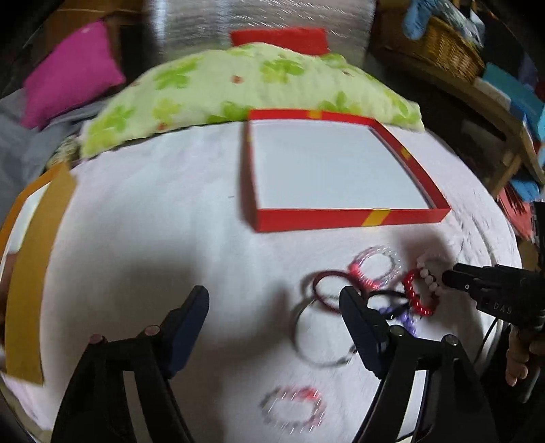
[request] Tell me the distance between the camera and point (151, 233). (Unit: mm) A rough figure will do. Digits only.
[reply] 201
[request] Tell me the distance between the camera and point (267, 320). (Unit: mm) A rough figure will do. Digits only.
[reply] 159
[request] Tell me the distance between the camera and point (426, 194). (Unit: mm) A rough figure will do. Digits only.
[reply] 255
[request] Tell me the distance between the camera and point (220, 374). (Unit: mm) A rough figure will do. Digits only.
[reply] 130
[request] Tell me the distance between the camera and point (242, 85). (Unit: mm) A rough figure will do. Digits only.
[reply] 332
[request] Tell me the distance between the camera and point (246, 154). (Unit: mm) A rough figure will do. Digits only.
[reply] 294
[request] What's the distance from my viewpoint to point (335, 331) (mm)? A rough figure will do. Digits only.
[reply] 154
